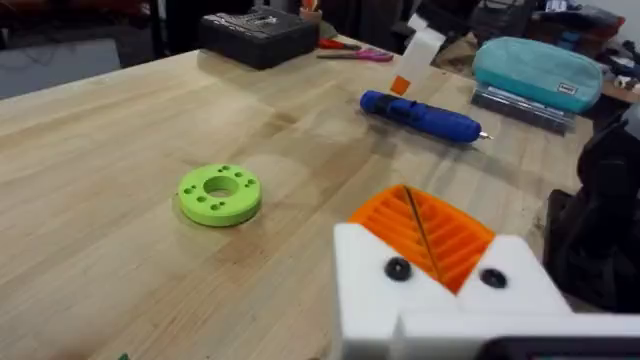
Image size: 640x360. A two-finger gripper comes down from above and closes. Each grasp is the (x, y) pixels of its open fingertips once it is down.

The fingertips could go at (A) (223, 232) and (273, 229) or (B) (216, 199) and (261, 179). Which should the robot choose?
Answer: B

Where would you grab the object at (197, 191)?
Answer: [[215, 194], [262, 230]]

